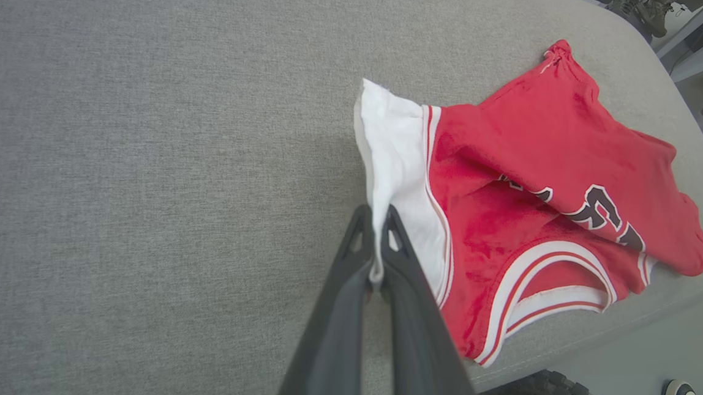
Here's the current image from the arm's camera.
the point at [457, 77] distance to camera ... 280mm
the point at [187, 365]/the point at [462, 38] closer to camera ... the point at [187, 365]
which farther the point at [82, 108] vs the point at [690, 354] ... the point at [690, 354]
